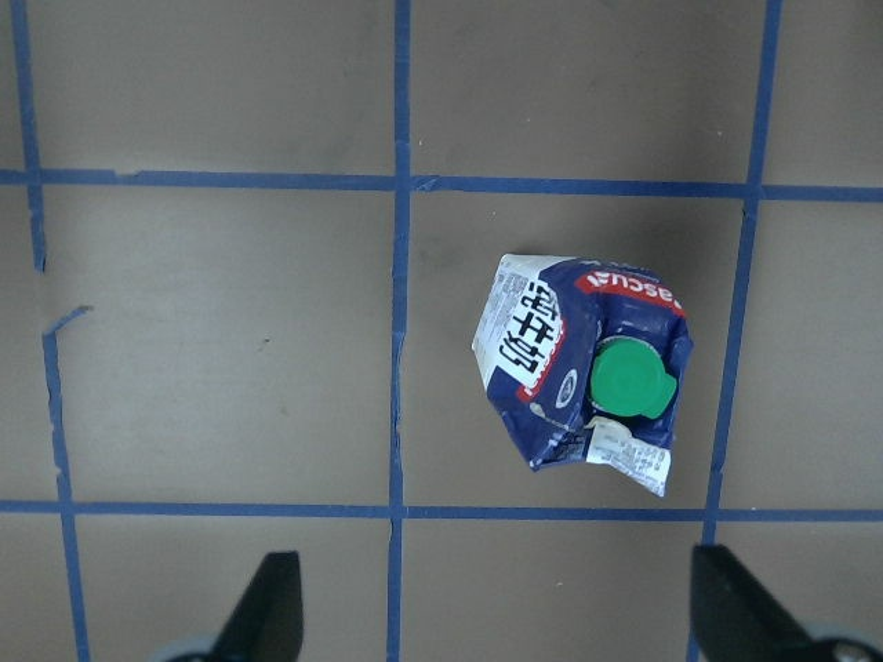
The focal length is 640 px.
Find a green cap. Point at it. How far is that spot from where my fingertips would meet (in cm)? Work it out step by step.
Where the fingertips would meet: pixel (491, 562), depth ≈ 16.0 cm
Green cap: pixel (632, 385), depth ≈ 26.0 cm
Ahead = object depth - fingertip depth = 26.0 - 16.0 = 10.0 cm
Right of the fingertips ≈ 6.4 cm
Down from the fingertips ≈ -3.6 cm
Distance = sqrt(ahead^2 + right^2 + down^2) = sqrt(10.0^2 + 6.4^2 + (-3.6)^2) = 12.4 cm
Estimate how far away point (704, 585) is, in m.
0.138
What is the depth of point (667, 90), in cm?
41.6
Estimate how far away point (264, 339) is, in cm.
44.7
